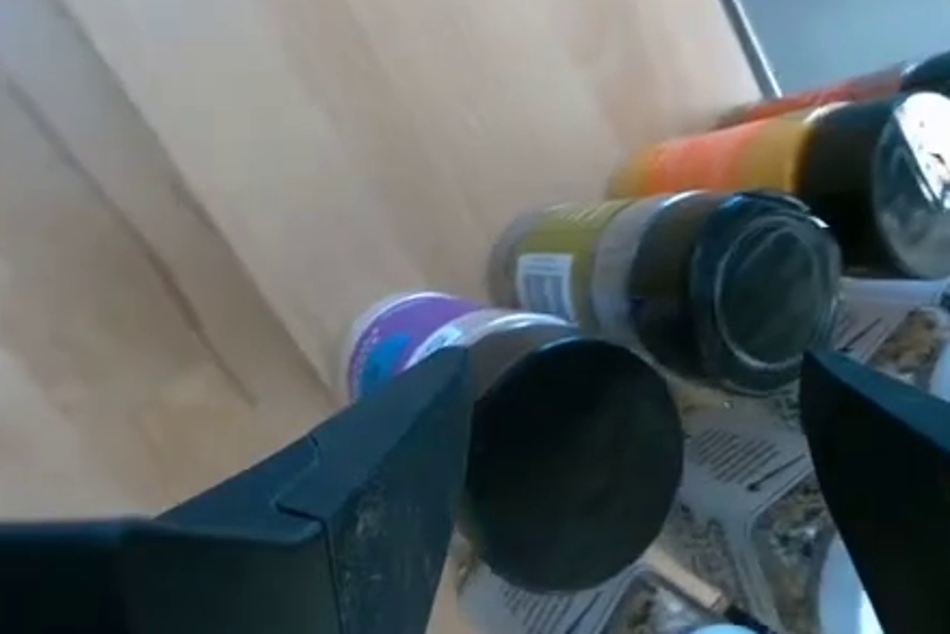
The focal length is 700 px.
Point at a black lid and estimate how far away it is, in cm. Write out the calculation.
Location: (764, 256)
Endpoints: (764, 193), (764, 394)
Size in the image = 394 - 193 = 201 px
True size ~ 4.2 cm
Depth = focal length * true size / size in the image = 700 * 4.2 / 201 = 14.6 cm
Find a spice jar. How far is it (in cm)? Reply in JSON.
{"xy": [572, 479], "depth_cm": 11.9}
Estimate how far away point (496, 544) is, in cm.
11.3
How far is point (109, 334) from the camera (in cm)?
21.7
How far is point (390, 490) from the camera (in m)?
0.072
